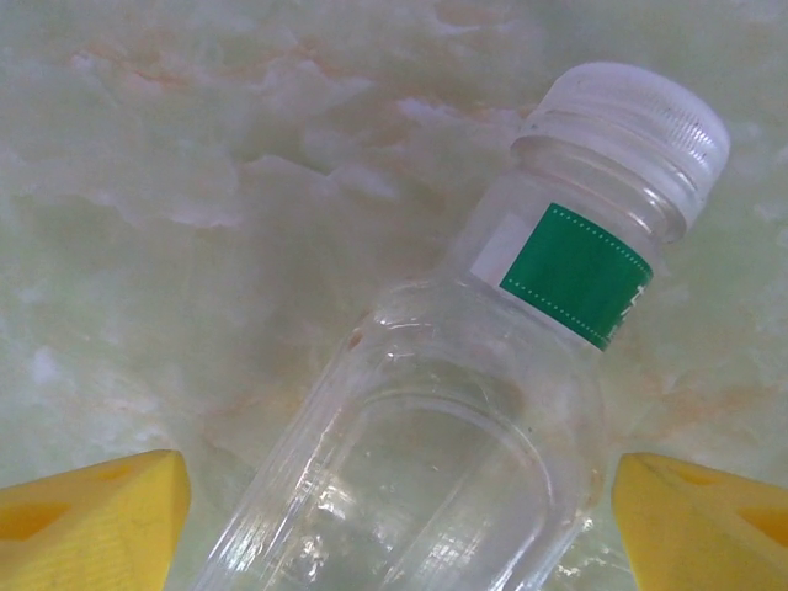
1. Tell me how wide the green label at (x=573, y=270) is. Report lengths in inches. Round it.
1 in
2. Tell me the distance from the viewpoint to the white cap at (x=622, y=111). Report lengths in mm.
92 mm
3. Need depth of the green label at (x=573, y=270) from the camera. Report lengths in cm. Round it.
9 cm
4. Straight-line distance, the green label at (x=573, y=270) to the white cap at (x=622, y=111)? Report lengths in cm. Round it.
3 cm
